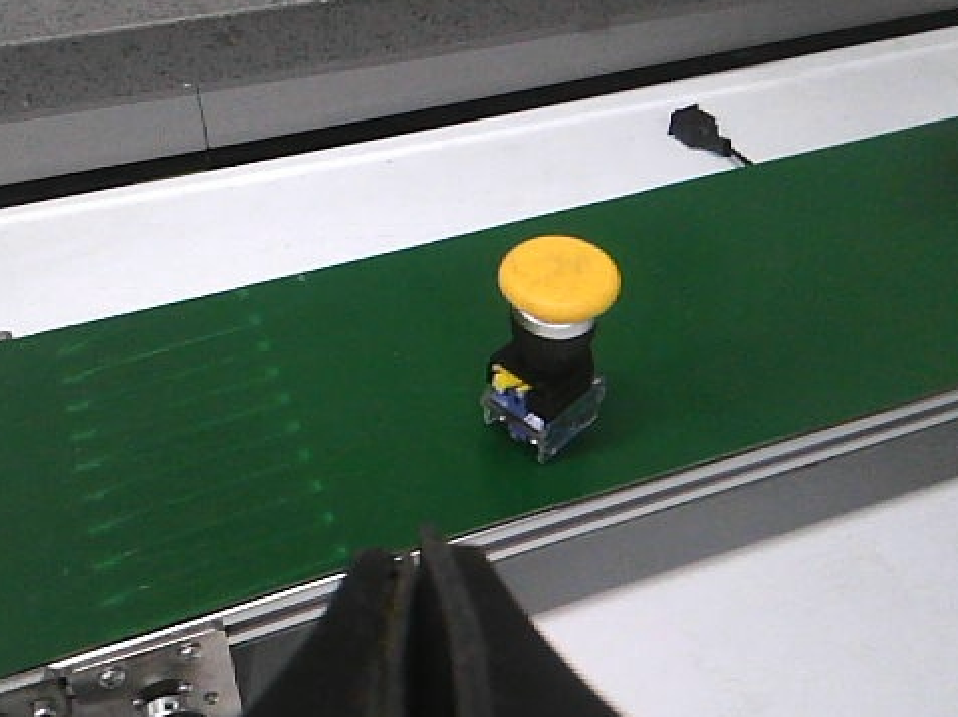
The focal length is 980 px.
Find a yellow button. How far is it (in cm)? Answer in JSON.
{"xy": [559, 280], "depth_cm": 30.1}
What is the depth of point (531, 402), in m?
0.331
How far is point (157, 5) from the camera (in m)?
0.520
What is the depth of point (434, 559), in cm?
11.4
